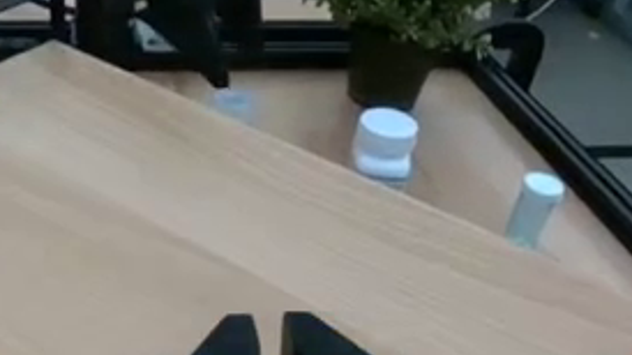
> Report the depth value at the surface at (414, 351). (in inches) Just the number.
10.2
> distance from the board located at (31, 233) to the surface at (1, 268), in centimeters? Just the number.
2.2
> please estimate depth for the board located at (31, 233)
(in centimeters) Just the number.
27.4
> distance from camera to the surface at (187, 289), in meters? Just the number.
0.265
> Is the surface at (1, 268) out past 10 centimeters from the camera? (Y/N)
Y
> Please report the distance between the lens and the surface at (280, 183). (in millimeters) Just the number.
330
